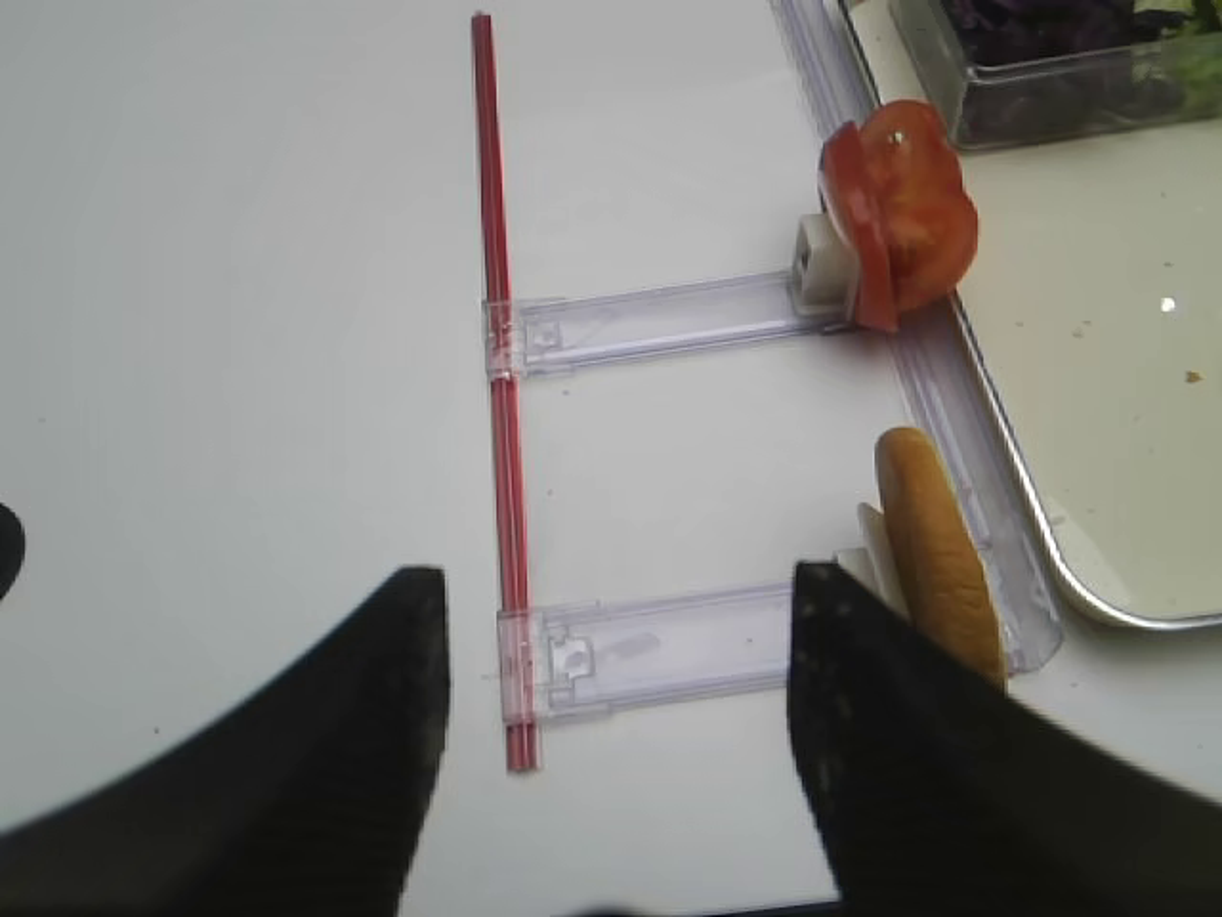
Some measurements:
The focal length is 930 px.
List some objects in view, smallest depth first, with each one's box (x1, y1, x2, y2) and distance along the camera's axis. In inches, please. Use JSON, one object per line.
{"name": "brown sausage", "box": [874, 428, 1006, 690], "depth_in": 9.5}
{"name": "red rod", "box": [472, 13, 540, 772], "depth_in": 12.5}
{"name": "red tomato", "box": [823, 101, 978, 331], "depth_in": 14.8}
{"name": "metal tray", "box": [852, 0, 1222, 630], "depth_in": 15.1}
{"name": "clear plastic container", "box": [890, 0, 1222, 149], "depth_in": 16.1}

